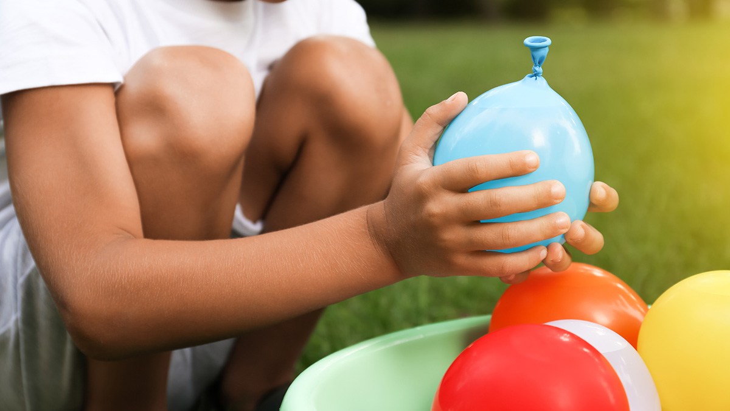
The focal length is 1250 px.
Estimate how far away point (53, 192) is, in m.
0.71
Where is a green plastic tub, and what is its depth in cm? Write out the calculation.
Location: (384, 371)
Endpoints: (281, 407), (485, 333)
Apparent size = sqrt((485 - 281)^2 + (407 - 333)^2) = 217 px
True size ≈ 13.6 cm
Distance = focal length * true size / apparent size = 1250 * 13.6 / 217 = 78.3 cm
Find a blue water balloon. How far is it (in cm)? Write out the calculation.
Location: (525, 131)
Endpoints: (489, 91), (584, 215)
Apparent size = sqrt((584 - 489)^2 + (215 - 91)^2) = 156 px
True size ≈ 8.9 cm
Distance = focal length * true size / apparent size = 1250 * 8.9 / 156 = 71.3 cm
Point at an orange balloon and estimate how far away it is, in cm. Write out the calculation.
Location: (572, 301)
Endpoints: (499, 299), (645, 304)
Apparent size = sqrt((645 - 499)^2 + (304 - 299)^2) = 146 px
True size ≈ 9.3 cm
Distance = focal length * true size / apparent size = 1250 * 9.3 / 146 = 79.6 cm
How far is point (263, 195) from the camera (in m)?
0.91
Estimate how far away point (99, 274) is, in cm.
70.5
